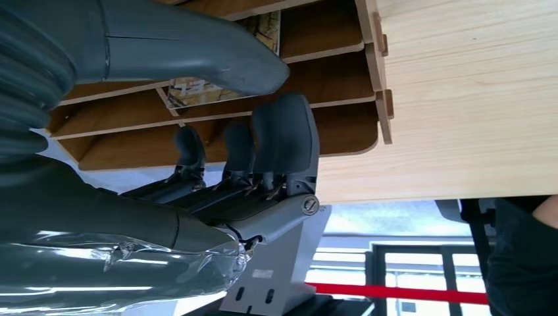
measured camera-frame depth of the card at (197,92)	16.5 centimetres
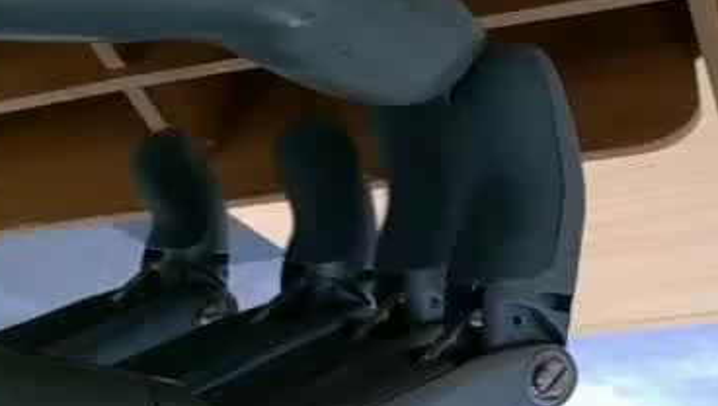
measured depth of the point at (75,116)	24.2 centimetres
